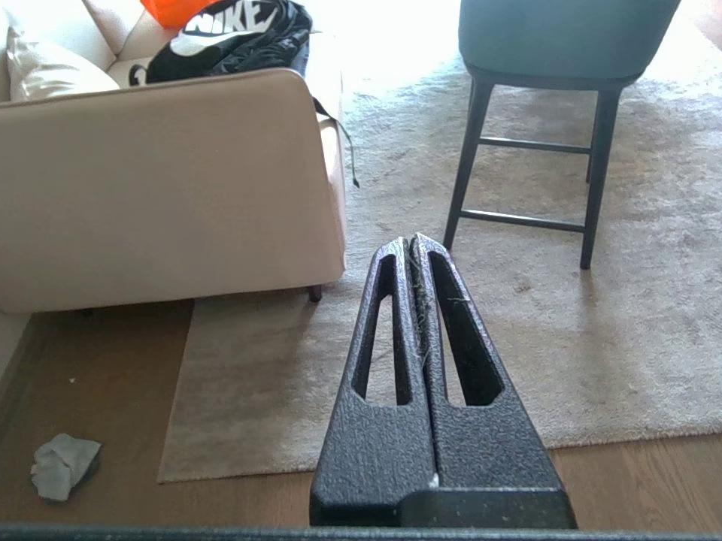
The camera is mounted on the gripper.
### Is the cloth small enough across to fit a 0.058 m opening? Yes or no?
No.

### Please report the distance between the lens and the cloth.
Approximately 1.024 m.

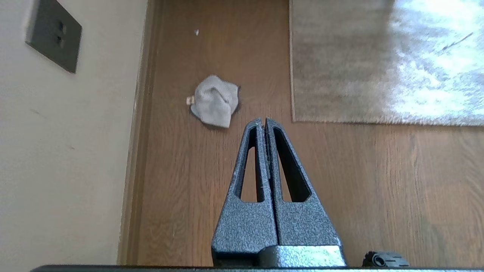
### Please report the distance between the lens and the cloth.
Approximately 0.647 m.

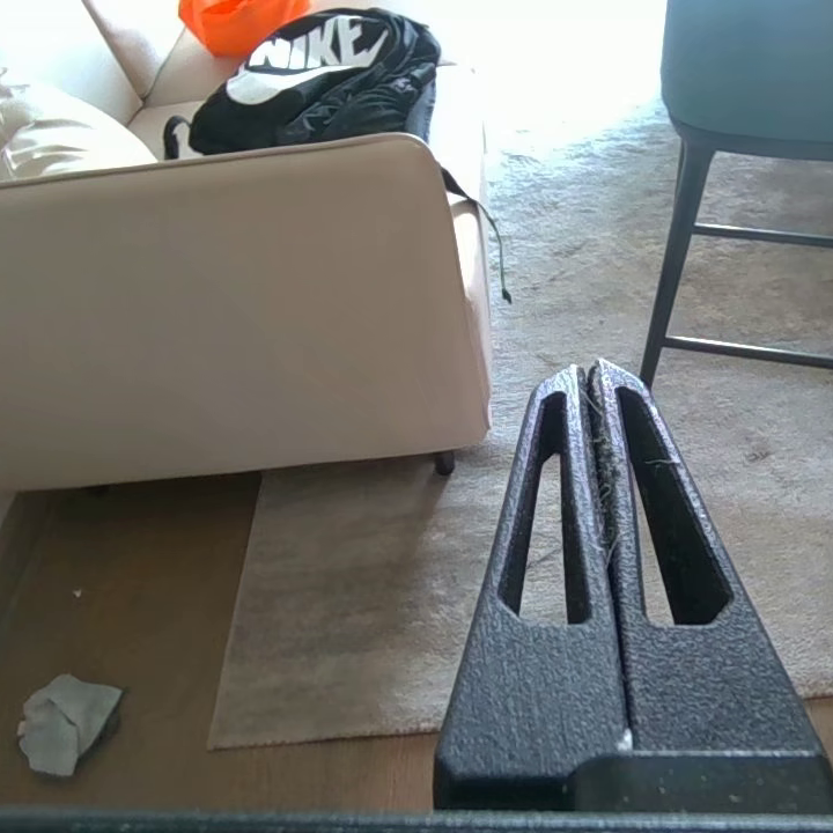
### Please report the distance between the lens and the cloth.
Approximately 1.048 m.

